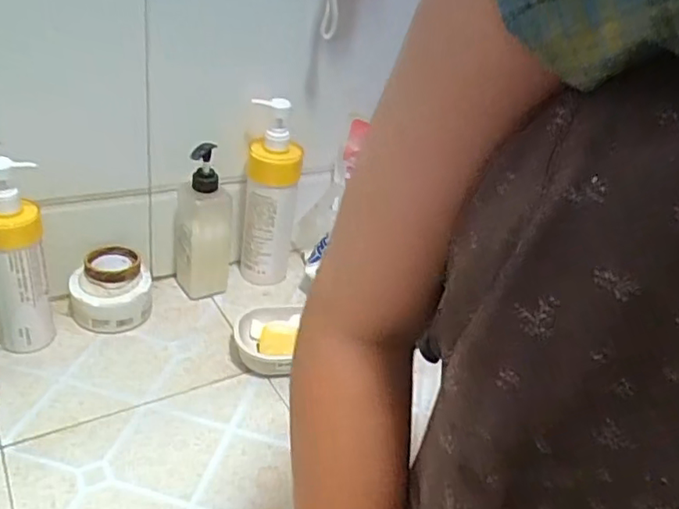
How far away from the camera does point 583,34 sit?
19.1 centimetres

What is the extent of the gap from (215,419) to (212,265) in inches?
10.27

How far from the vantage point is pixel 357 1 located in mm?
862

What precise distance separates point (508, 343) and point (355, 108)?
0.956 m

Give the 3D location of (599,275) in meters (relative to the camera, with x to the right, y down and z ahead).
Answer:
(0.086, 0.007, 0.198)

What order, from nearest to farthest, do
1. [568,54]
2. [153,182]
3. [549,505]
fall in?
[568,54]
[549,505]
[153,182]

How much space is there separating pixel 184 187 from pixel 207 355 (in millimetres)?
243

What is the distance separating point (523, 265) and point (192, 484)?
509 millimetres

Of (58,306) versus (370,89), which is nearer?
(58,306)

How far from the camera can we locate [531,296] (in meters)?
0.212

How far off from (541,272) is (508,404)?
0.174ft

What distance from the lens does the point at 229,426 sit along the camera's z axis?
0.675 meters

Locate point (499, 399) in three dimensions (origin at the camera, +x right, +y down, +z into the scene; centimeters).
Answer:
(6.0, 5.4, 22.4)

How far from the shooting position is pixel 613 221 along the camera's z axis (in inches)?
7.75

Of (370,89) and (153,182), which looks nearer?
(153,182)

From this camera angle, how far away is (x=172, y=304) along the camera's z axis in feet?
2.852

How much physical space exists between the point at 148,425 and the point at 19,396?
0.150m

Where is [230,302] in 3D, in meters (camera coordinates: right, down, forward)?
(-0.169, 0.074, 0.912)

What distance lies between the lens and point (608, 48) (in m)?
0.186

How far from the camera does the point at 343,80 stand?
3.338 feet

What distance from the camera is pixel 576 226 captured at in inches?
7.91

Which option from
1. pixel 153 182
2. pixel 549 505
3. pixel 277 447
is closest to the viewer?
pixel 549 505

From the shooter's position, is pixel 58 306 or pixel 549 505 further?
pixel 58 306
